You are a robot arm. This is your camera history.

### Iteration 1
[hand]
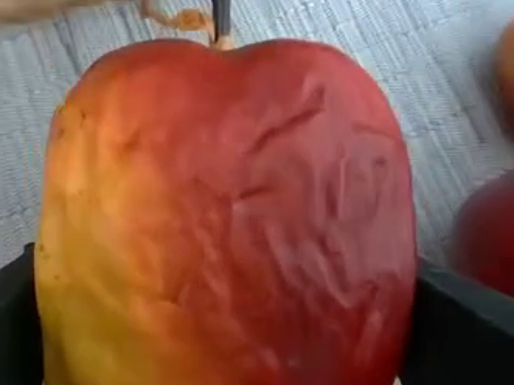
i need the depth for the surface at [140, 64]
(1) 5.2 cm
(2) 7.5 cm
2
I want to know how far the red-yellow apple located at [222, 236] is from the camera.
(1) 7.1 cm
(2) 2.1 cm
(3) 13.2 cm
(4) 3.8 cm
1
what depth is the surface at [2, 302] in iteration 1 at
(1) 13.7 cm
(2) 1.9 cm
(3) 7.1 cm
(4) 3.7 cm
3
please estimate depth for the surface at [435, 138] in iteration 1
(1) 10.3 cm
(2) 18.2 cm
2

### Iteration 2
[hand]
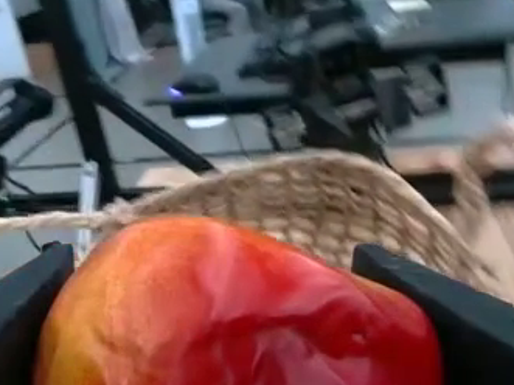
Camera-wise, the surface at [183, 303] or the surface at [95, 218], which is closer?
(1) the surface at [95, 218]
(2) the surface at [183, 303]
2

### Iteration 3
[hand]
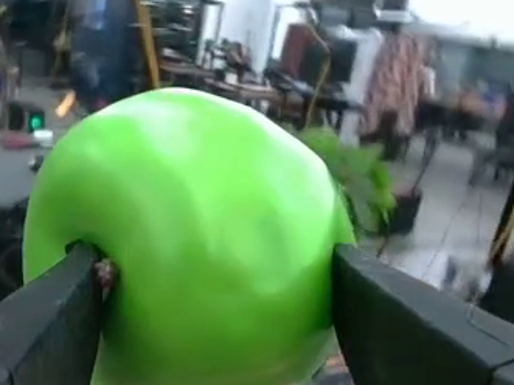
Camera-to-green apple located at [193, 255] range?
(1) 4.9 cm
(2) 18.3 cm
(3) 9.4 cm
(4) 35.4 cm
3
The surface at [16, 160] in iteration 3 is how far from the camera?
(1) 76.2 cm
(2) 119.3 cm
2

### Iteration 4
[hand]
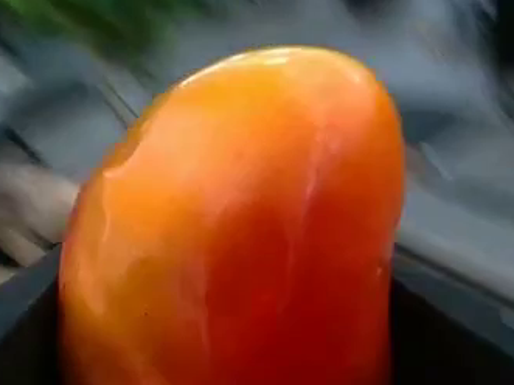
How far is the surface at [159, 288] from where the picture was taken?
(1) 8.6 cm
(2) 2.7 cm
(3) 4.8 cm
1

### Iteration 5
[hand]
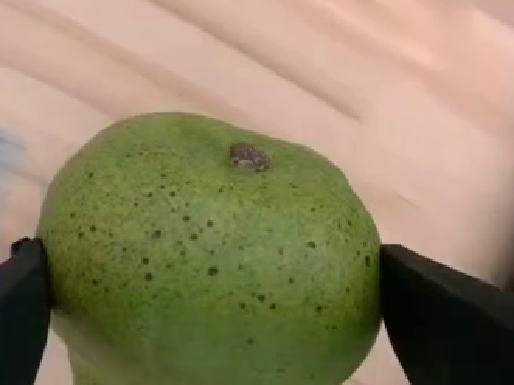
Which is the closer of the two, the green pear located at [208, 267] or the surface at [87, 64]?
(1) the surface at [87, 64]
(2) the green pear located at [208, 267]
2
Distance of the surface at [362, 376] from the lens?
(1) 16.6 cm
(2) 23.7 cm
2
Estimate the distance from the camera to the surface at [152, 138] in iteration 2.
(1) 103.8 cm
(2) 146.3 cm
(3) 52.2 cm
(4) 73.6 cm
4
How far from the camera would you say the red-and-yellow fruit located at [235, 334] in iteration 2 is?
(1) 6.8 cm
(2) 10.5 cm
1
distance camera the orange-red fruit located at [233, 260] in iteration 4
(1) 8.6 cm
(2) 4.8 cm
1
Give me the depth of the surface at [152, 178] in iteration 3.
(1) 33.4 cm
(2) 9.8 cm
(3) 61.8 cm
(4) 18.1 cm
2
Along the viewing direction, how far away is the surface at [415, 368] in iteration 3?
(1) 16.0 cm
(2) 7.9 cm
2
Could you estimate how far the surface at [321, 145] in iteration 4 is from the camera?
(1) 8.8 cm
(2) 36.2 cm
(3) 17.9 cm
1
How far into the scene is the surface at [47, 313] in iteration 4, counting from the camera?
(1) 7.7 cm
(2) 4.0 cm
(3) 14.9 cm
1
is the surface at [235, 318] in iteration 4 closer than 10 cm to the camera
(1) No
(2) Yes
2
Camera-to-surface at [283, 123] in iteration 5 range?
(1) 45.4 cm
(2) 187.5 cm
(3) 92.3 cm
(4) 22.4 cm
4
